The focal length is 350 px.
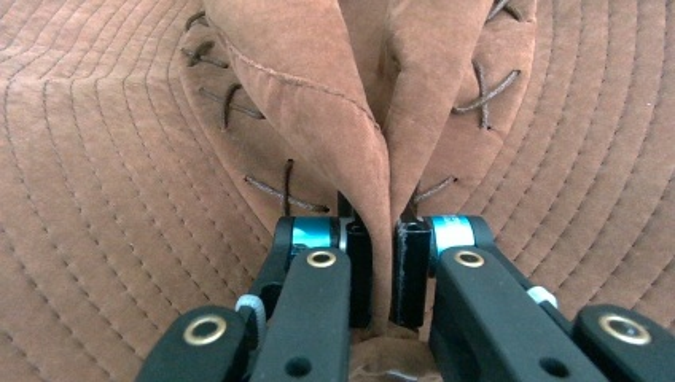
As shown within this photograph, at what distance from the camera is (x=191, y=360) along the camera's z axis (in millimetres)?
50

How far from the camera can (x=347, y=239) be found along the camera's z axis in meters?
0.087

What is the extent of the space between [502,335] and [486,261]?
0.070ft

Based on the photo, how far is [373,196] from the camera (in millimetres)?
87

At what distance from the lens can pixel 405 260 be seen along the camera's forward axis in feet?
0.286

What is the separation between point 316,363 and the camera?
0.048m

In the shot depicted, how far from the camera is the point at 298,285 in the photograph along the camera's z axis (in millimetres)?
65

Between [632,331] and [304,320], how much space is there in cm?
5.2

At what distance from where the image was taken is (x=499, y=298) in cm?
6.1

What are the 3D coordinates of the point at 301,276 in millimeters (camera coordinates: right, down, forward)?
(-7, 17, 68)

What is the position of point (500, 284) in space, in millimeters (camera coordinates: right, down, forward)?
(31, 18, 65)

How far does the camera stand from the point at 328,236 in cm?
8.8

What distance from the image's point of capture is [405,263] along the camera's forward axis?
87 mm

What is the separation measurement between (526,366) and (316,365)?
0.095 feet

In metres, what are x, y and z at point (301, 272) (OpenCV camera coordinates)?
(-0.007, 0.017, 0.070)
